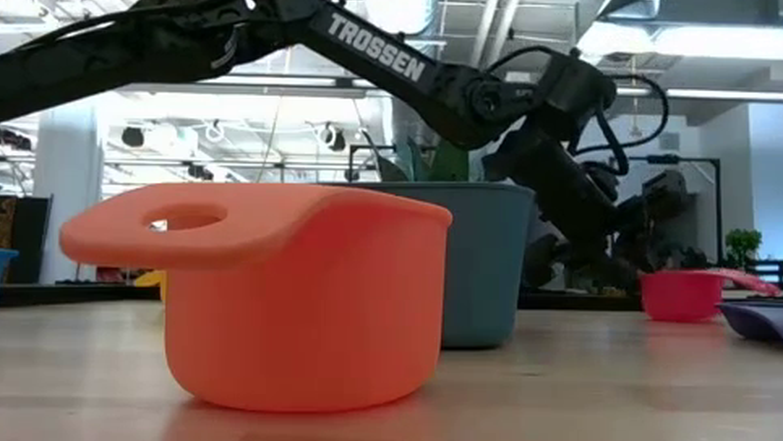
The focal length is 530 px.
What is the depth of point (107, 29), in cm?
41.2
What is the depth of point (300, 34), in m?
0.468
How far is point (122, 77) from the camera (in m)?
0.432
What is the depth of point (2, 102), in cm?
39.6
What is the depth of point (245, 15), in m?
0.417
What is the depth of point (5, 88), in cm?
39.1
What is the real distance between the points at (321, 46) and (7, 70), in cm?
23.7
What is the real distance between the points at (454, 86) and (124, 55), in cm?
26.7
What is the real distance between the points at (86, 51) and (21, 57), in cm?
4.4
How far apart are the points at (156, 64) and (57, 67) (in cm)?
6.8
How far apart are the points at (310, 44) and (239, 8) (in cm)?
7.6
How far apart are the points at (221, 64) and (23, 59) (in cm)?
14.0
